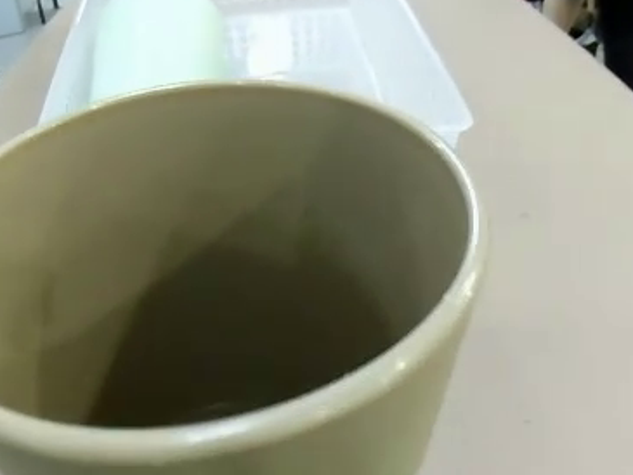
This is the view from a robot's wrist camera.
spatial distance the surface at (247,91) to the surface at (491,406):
18.7 cm
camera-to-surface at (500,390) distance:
25.5 cm
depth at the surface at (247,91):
11.3 cm
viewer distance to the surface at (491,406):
24.9 cm
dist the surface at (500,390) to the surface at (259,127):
18.5 cm
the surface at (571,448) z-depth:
23.1 cm
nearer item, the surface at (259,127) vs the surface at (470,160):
The surface at (259,127)
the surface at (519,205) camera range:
36.4 cm
